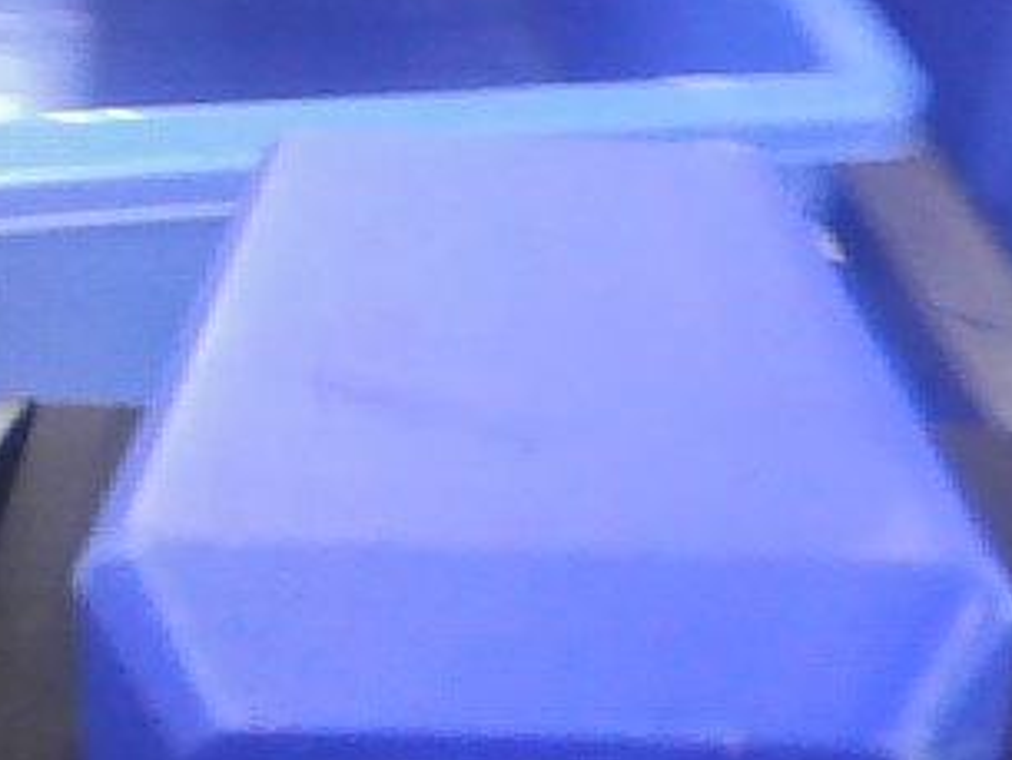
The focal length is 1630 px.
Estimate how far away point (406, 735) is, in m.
0.068
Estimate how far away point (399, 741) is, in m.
0.068
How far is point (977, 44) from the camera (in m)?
0.609
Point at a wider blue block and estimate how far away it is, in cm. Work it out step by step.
Pixel: (549, 599)
Opposite edges: (81, 590), (1007, 590)
Size in the image = 1007 − 81 = 926 px
Actual size ≈ 4.2 cm
Depth = focal length × actual size / size in the image = 1630 × 4.2 / 926 = 7.4 cm
